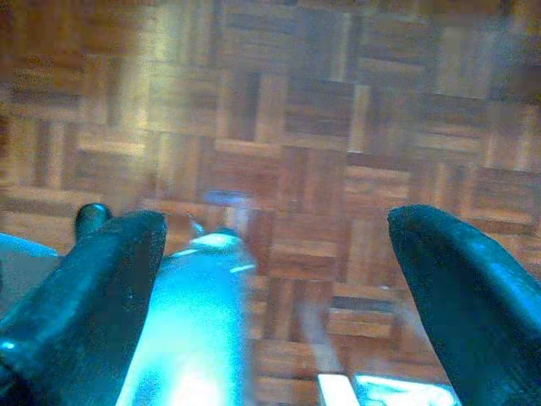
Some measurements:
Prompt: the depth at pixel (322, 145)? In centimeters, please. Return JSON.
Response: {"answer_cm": 64.1}

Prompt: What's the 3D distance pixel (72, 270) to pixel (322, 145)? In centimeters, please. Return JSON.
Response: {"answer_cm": 60.5}

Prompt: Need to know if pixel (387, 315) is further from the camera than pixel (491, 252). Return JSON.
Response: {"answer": true}

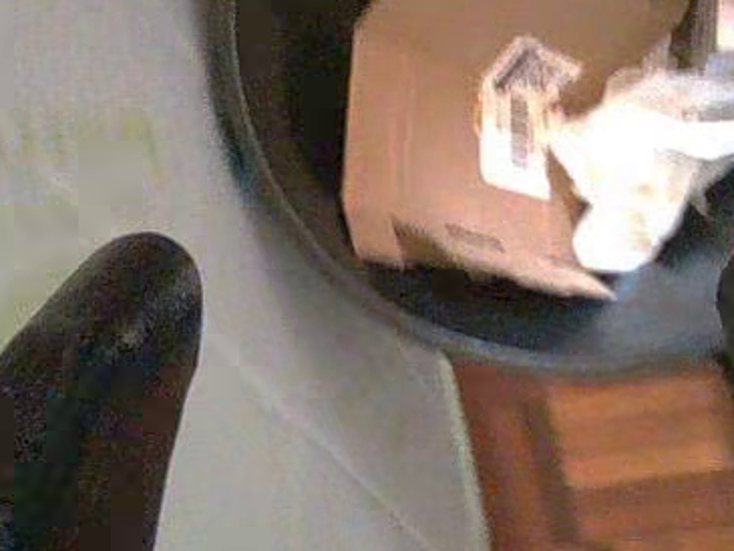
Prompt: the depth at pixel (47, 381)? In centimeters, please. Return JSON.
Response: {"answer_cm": 7.1}

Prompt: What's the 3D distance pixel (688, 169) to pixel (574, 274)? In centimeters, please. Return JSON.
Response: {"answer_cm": 8.1}

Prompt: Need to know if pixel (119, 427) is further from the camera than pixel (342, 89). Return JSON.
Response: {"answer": false}

